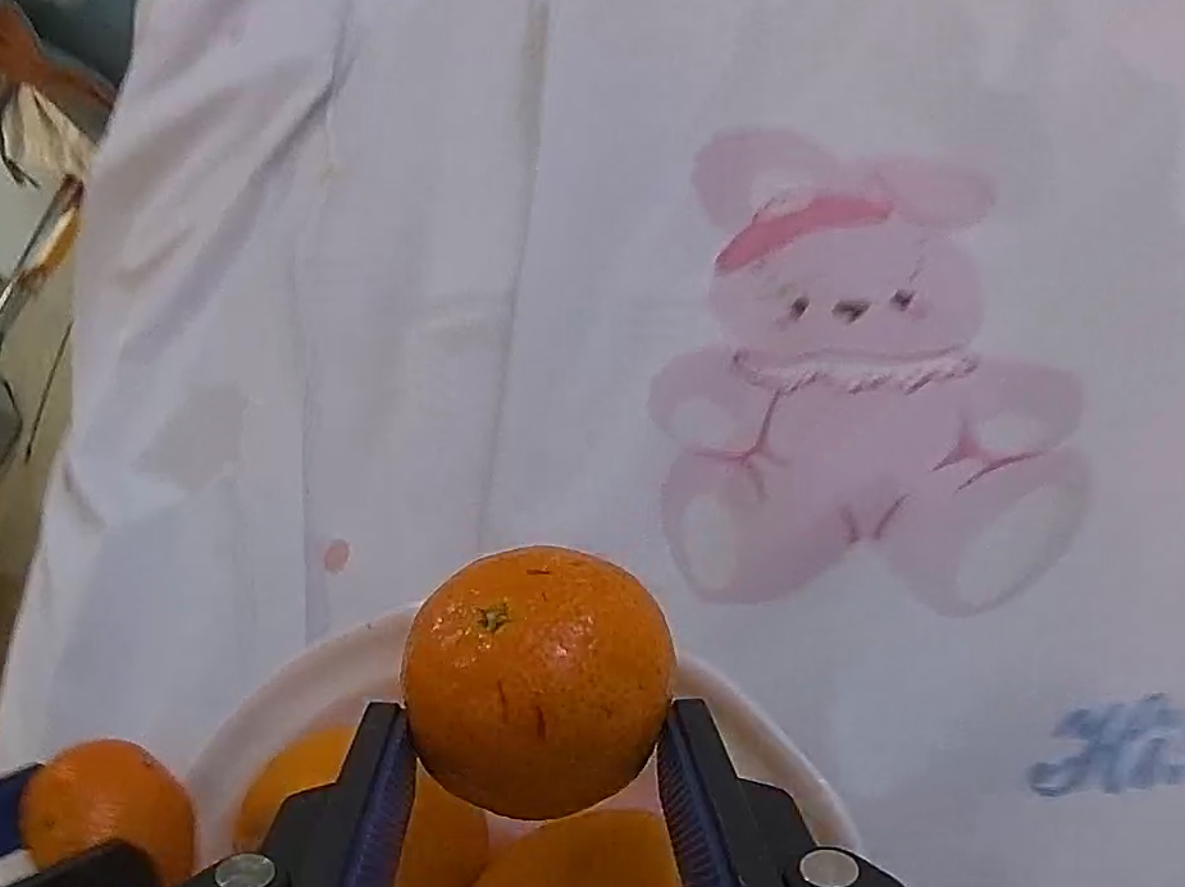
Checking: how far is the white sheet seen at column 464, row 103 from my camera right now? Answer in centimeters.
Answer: About 28.8cm
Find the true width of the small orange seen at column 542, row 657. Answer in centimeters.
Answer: About 3.9cm
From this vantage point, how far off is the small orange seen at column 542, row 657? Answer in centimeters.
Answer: About 10.7cm
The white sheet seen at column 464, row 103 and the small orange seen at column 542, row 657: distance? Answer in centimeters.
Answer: About 26.4cm
